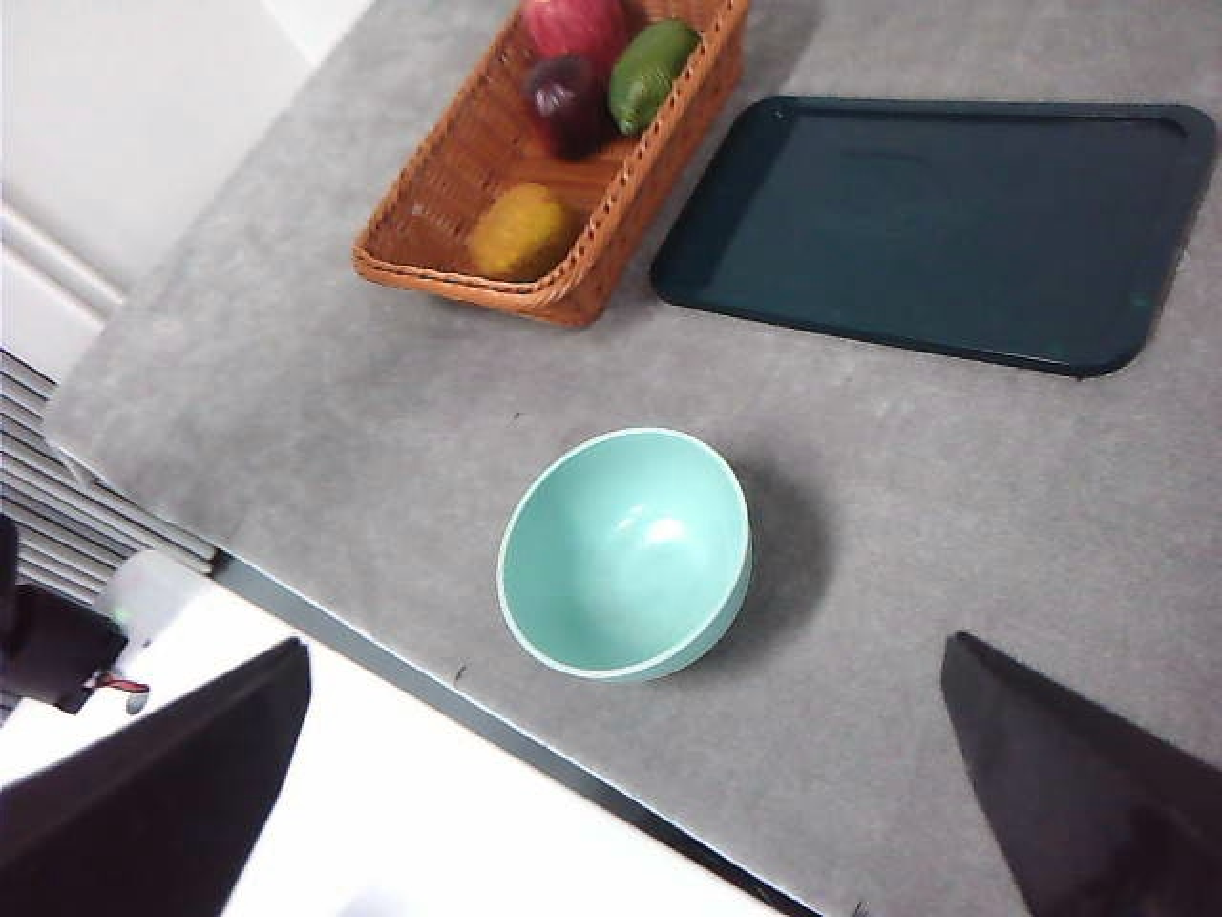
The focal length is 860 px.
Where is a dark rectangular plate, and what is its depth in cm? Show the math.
Pixel: (934, 232)
Edges: (706, 170), (1182, 250)
Size in pixels = √((1182 - 706)² + (250 - 170)²) = 483 px
Actual size ≈ 27.2 cm
Distance = focal length · actual size / size in pixels = 860 · 27.2 / 483 = 48.4 cm
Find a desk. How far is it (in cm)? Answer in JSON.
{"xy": [287, 400], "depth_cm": 62.0}
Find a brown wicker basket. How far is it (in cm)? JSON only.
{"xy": [443, 214], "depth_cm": 60.6}
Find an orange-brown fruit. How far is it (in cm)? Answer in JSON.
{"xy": [520, 232], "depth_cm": 52.2}
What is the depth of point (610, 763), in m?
0.390
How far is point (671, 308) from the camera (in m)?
0.514
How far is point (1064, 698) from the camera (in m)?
0.100
